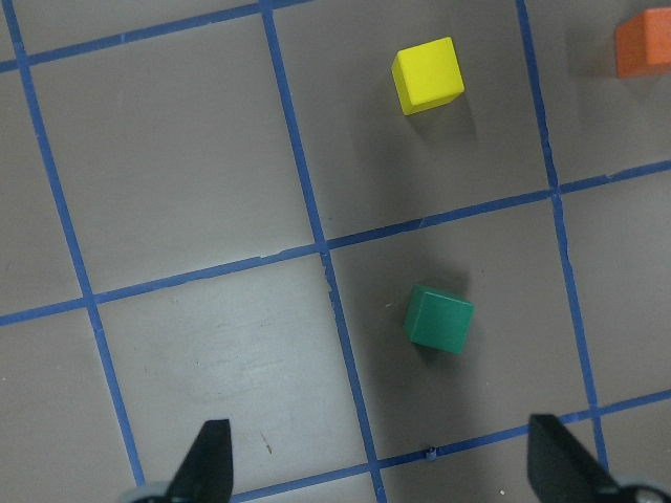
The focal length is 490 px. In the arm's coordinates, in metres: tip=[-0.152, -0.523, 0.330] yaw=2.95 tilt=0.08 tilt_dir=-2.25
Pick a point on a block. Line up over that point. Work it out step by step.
Block: at (438, 316)
Where the gripper would land: (341, 295)
Error right in the image ~ 0.088 m
Error up in the image ~ -0.017 m
Image right, in the arm's axes = (cos(yaw), sin(yaw)) = (cos(2.95), sin(2.95)) = (-0.982, 0.190)
Image up, in the arm's axes = (-sin(yaw), cos(yaw)) = (-0.190, -0.982)
Move = error right * image right + error up * image up = 0.088 * (-0.982, 0.190) + (-0.017) * (-0.190, -0.982) = (-0.083, 0.033) m
Target = tip + move = (-0.152, -0.523) + (-0.083, 0.033) = (-0.235, -0.490) m
Distance to move = sqrt((-0.083)**2 + 0.033**2) = 0.089 m
Lined up already (within 0.02 m)? 0.089 >= 0.02, so no
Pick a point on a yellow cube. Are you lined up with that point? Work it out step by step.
Yellow cube: at (425, 70)
Where the gripper would land: (341, 295)
Error right in the image ~ 0.076 m
Error up in the image ~ 0.205 m
Image right, in the arm's axes = (cos(yaw), sin(yaw)) = (cos(2.95), sin(2.95)) = (-0.982, 0.190)
Image up, in the arm's axes = (-sin(yaw), cos(yaw)) = (-0.190, -0.982)
Move = error right * image right + error up * image up = 0.076 * (-0.982, 0.190) + 0.205 * (-0.190, -0.982) = (-0.114, -0.187) m
Target = tip + move = (-0.152, -0.523) + (-0.114, -0.187) = (-0.266, -0.710) m
Distance to move = sqrt((-0.114)**2 + (-0.187)**2) = 0.219 m
Lined up (within 0.02 m)? 0.219 >= 0.02, so no
